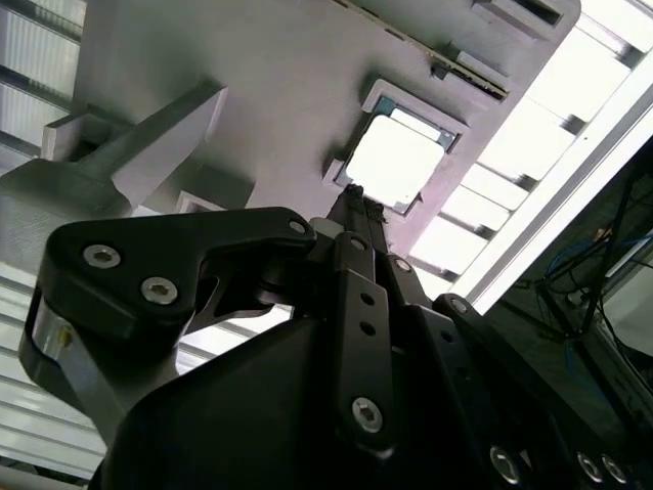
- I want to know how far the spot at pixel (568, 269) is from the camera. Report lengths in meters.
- 1.157 metres
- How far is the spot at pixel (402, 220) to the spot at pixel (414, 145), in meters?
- 0.046 metres
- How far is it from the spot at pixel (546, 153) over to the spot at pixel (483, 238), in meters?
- 0.064 metres
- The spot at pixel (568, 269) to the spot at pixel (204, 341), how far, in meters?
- 1.147 metres
